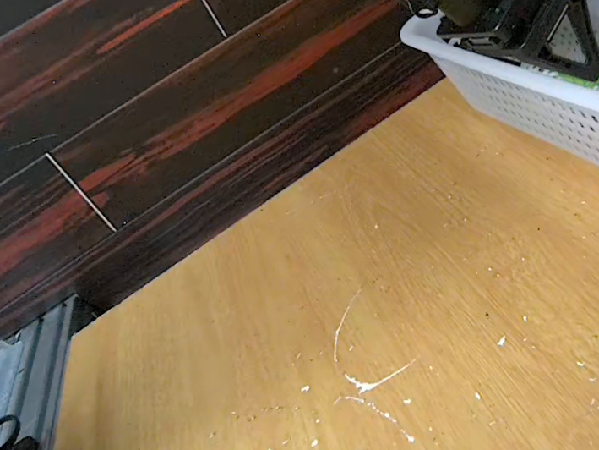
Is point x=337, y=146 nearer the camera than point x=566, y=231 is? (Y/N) N
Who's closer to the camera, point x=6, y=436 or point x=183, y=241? point x=6, y=436
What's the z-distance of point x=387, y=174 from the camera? around 58.0 cm
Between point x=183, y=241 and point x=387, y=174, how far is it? around 31.0 cm
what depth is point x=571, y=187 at around 41.7 cm
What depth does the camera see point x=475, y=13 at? around 38.5 cm
